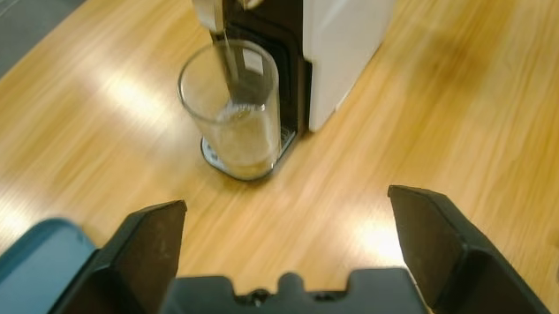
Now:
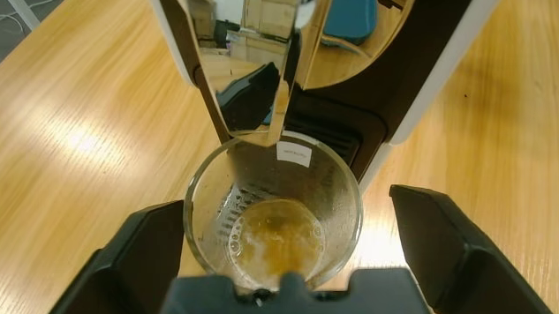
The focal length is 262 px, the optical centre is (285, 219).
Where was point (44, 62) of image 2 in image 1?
[114, 11]
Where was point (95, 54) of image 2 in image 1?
[152, 8]
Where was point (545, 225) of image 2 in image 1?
[468, 173]
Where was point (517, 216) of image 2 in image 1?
[446, 163]
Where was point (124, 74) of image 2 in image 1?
[169, 25]
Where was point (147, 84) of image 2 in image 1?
[185, 34]
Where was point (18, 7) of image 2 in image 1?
out of view
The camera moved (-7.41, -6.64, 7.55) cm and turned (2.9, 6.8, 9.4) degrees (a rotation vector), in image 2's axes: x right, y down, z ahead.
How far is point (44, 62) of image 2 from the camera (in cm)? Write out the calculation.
Match in image 1: (114, 11)
Lens distortion: too large to triangulate
Depth ~ 28.1 cm
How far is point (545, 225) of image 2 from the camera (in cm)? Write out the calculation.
Match in image 1: (468, 173)
Lens distortion: small
Corrected for the turn = (468, 173) rotated by (-2.9, -6.8, -9.4) degrees = (416, 165)
Shift in x = 416 - 545 = -129 px
Pixels from centre = 416 - 285 = 131 px
Depth = (focal length * move right - pixels from centre * move ahead) / shift = (262 * (-7.41) - 131 * 7.55) / (-129) = (-1941.42 - 989.05) / (-129) = -2930.47 / (-129) = 22.7 cm
